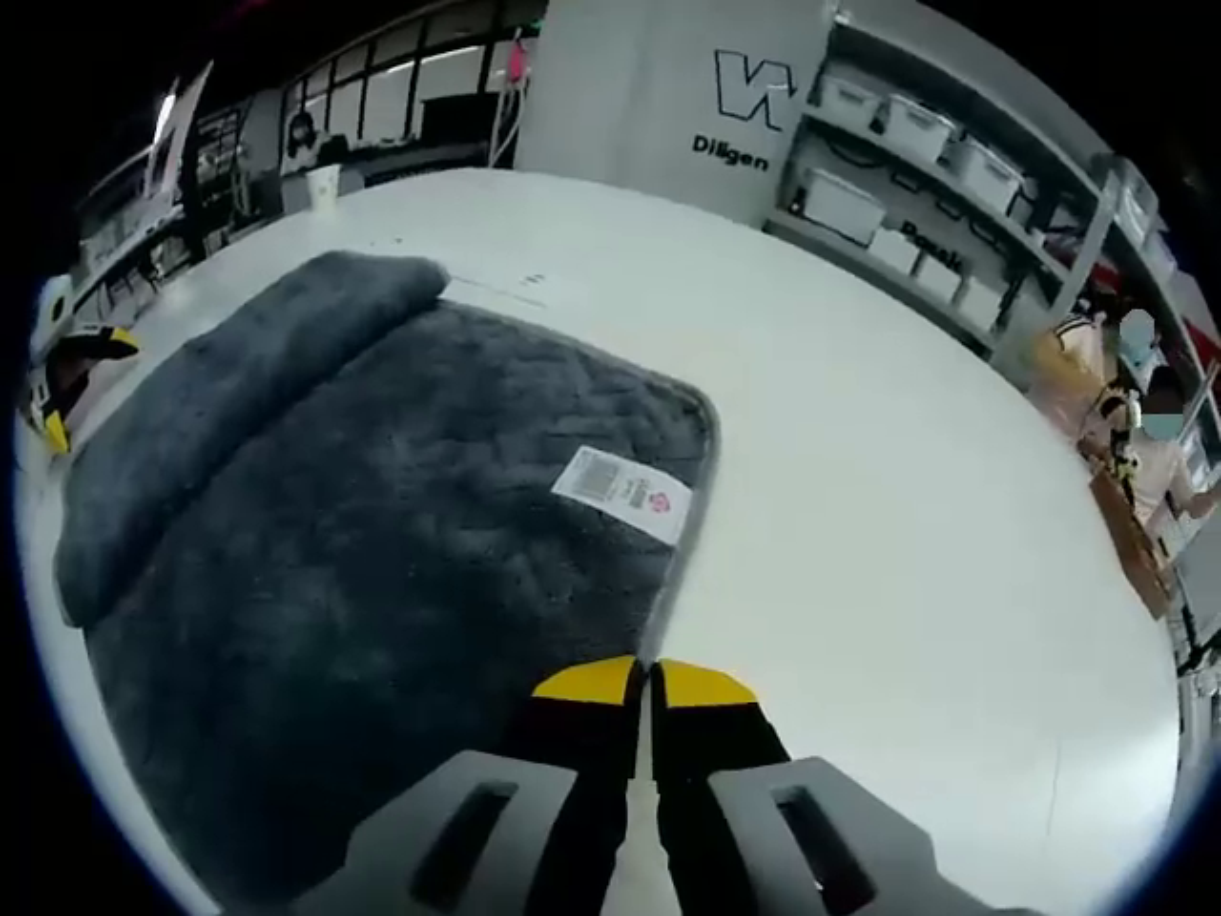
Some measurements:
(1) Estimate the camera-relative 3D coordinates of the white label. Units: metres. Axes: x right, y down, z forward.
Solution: (-0.004, 0.007, 0.161)
